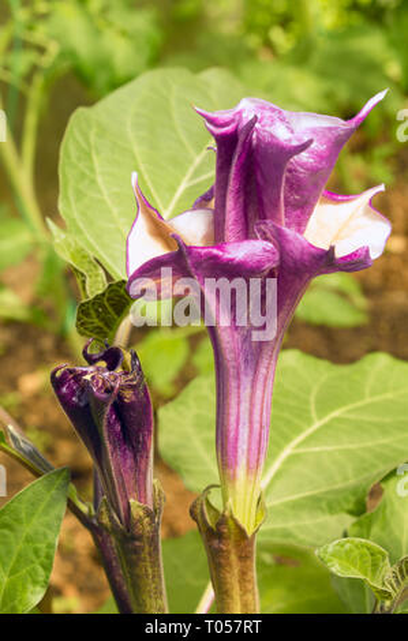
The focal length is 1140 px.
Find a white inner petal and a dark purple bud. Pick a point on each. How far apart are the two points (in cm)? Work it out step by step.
White inner petal: at (163, 231), depth ~ 38.4 cm
Dark purple bud: at (112, 423), depth ~ 39.6 cm
Difference in the image plane ~ 6.8 cm
Depth difference = 39.6 - 38.4 = 1.2 cm
Straight-line distance = sqrt(difference in the image plane**2 + depth difference**2) = sqrt(6.8**2 + 1.2**2) = 6.9 cm
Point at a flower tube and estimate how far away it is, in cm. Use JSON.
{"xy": [258, 248], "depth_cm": 36.4}
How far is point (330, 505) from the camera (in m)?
0.519
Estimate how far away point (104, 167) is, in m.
0.539
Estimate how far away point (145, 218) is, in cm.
38.0
